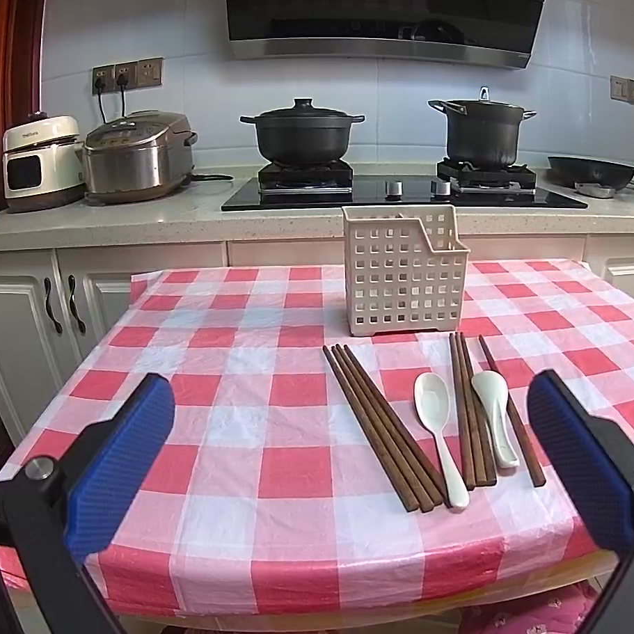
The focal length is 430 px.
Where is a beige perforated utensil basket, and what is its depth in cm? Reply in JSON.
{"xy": [405, 255], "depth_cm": 49.5}
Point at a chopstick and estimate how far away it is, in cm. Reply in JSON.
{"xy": [428, 475], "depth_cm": 29.6}
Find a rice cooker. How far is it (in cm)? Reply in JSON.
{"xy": [41, 149], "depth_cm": 86.1}
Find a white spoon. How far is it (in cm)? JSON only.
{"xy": [431, 397], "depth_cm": 38.4}
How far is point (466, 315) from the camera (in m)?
0.580
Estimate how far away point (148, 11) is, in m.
1.101
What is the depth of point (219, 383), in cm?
42.1
